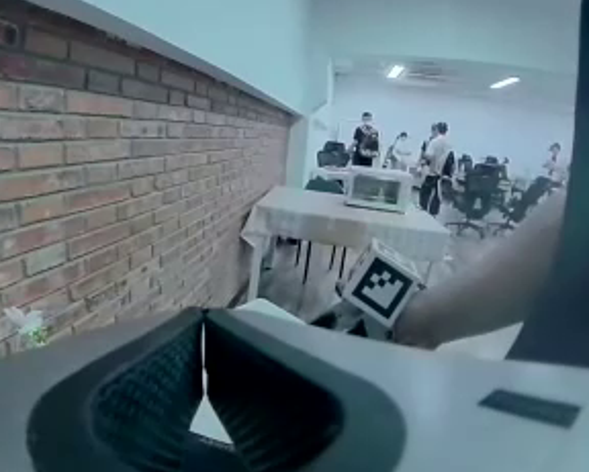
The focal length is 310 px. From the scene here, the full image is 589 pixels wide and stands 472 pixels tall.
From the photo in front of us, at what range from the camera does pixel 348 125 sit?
549.4 cm

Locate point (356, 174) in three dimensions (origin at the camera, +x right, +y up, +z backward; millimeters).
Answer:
(450, 420, -2245)

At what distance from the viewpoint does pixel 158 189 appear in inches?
36.82

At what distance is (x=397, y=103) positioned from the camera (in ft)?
17.44

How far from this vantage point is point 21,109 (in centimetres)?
38.5

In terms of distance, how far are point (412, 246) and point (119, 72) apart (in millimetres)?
1815

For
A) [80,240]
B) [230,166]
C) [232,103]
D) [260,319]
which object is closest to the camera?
[260,319]

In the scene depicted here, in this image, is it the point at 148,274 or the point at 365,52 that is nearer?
the point at 148,274

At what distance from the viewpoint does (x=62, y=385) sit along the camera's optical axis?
6.0 centimetres

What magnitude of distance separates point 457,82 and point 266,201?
491.0 centimetres

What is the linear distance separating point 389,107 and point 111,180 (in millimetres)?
5547

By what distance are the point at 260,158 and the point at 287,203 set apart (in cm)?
38.0

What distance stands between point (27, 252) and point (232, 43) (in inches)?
37.98

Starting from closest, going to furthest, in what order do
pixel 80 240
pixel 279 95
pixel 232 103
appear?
pixel 80 240 → pixel 232 103 → pixel 279 95

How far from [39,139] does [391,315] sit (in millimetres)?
661

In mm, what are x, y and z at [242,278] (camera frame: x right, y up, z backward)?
(-366, -318, -2278)

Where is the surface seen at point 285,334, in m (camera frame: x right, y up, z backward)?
(-0.002, -0.031, -0.102)

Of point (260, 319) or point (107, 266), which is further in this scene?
point (107, 266)

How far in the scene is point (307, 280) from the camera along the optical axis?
107.24 inches

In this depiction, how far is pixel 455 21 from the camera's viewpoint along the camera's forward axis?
2.69 meters

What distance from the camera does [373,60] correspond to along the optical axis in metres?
3.01

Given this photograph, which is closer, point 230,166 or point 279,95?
point 230,166

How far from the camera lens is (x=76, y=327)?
2.237 feet
